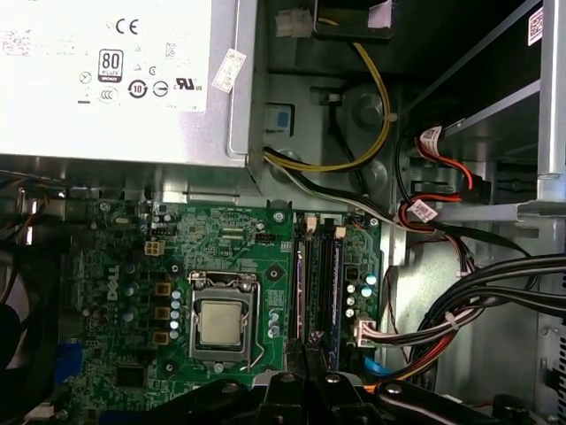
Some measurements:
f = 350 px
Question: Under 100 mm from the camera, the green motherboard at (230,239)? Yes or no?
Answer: No

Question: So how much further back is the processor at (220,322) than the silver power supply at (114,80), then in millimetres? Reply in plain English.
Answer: Compared with the silver power supply at (114,80), the processor at (220,322) is farther from the lens by 134 mm.

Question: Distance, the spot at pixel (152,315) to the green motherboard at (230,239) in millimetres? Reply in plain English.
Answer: The Euclidean distance from the spot at pixel (152,315) to the green motherboard at (230,239) measures 82 mm.

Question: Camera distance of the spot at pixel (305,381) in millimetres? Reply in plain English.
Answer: The spot at pixel (305,381) is at a depth of 119 mm.

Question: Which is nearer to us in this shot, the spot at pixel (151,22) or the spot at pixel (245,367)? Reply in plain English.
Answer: For the spot at pixel (151,22) versus the spot at pixel (245,367), closer to the camera is the spot at pixel (151,22).

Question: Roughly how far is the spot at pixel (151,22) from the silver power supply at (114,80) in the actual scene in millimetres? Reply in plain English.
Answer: The spot at pixel (151,22) and the silver power supply at (114,80) sit about 25 mm from each other.

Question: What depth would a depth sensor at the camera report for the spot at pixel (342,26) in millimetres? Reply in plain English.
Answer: Measured from the camera, the spot at pixel (342,26) is 131 mm away.

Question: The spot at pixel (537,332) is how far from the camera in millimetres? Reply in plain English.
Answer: The spot at pixel (537,332) is at a depth of 290 mm.

